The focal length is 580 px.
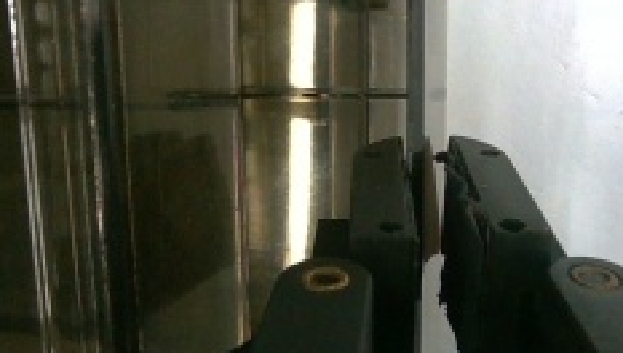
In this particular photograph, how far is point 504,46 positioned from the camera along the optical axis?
0.457 feet

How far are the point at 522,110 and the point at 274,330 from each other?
0.333 feet

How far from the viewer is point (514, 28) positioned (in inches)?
5.43

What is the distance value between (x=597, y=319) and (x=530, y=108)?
89mm

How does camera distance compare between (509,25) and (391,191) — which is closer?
(391,191)

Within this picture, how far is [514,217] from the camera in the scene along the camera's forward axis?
0.078 meters

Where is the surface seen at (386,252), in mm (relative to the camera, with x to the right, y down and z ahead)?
(10, 10, 77)

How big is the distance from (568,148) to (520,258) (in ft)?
0.252

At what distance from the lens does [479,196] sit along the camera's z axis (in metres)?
0.084

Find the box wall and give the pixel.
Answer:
[415, 49]

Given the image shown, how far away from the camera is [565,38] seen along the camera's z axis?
0.441 feet

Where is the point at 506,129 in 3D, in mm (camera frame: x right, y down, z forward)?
(49, -12, 142)

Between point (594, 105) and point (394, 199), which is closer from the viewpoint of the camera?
point (394, 199)

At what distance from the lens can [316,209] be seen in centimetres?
15.0

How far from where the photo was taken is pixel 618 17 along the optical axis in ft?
0.426

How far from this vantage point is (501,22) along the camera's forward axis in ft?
0.455
